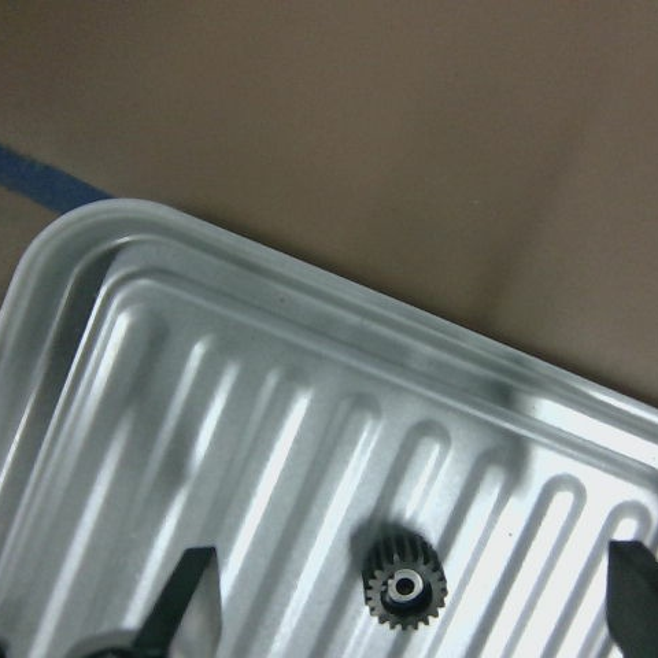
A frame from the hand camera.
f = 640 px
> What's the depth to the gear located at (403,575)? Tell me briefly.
About 16.5 cm.
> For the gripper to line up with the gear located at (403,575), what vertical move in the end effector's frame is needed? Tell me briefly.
About 0.6 cm down.
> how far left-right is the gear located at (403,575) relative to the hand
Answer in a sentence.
I'd say 0.1 cm left.
